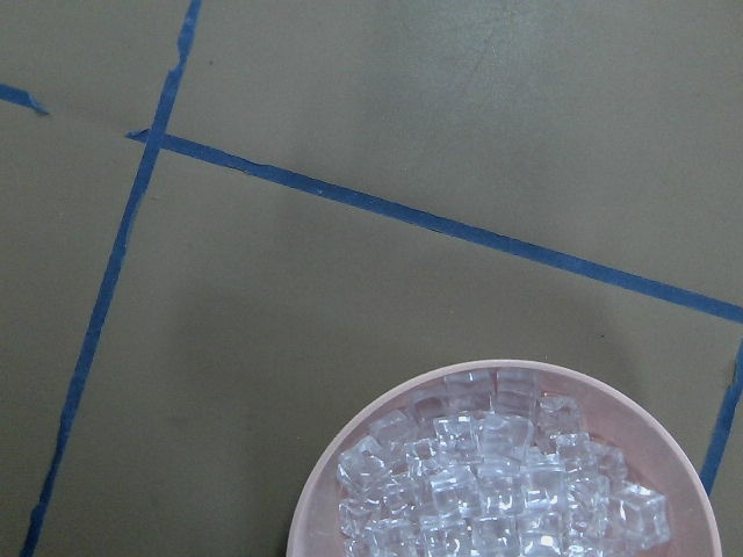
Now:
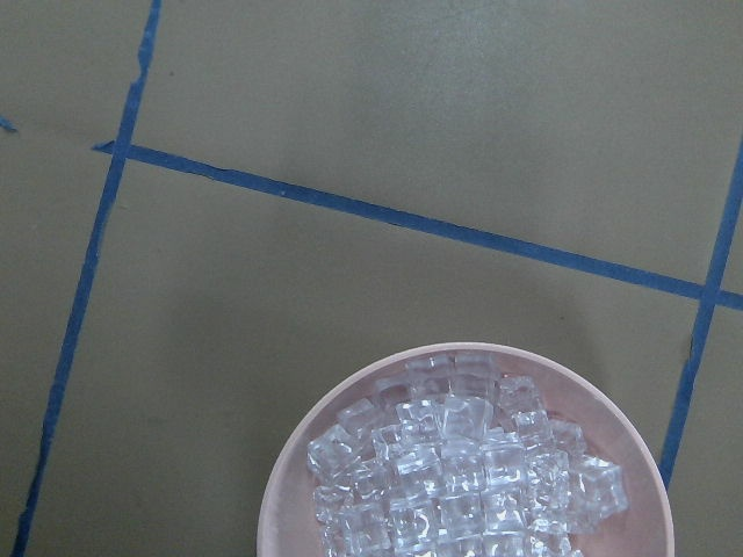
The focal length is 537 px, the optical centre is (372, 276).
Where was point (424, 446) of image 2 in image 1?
[459, 463]
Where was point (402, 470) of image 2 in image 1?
[436, 488]
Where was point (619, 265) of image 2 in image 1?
[664, 284]
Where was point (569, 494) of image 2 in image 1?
[606, 521]
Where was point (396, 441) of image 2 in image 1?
[431, 456]
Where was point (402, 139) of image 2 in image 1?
[445, 143]
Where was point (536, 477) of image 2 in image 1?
[575, 502]
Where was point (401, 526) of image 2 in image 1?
[431, 545]
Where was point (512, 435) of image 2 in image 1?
[551, 457]
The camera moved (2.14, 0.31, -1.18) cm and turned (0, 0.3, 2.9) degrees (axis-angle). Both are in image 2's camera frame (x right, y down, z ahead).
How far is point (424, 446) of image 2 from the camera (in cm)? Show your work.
Same point in image 1: (459, 463)
Lens distortion: small
Without the rotation = (459, 463) rotated by (0, -0.3, -2.9) degrees = (465, 458)
Disparity in x = 465 - 424 = 41 px
Pixels from centre = 465 - 372 = 93 px
Depth = (focal length * move right - pixels from centre * move ahead) / disparity = (537 * 2.14 - 93 * (-1.18)) / 41 = (1149.18 - (-109.74)) / 41 = 1258.92 / 41 = 30.7 cm
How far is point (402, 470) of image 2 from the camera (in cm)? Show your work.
Same point in image 1: (436, 488)
Lens distortion: small
Without the rotation = (436, 488) rotated by (0, -0.3, -2.9) degrees = (444, 484)
Disparity in x = 444 - 402 = 42 px
Pixels from centre = 444 - 372 = 72 px
Depth = (focal length * move right - pixels from centre * move ahead) / disparity = (537 * 2.14 - 72 * (-1.18)) / 42 = (1149.18 - (-84.96)) / 42 = 1234.14 / 42 = 29.4 cm
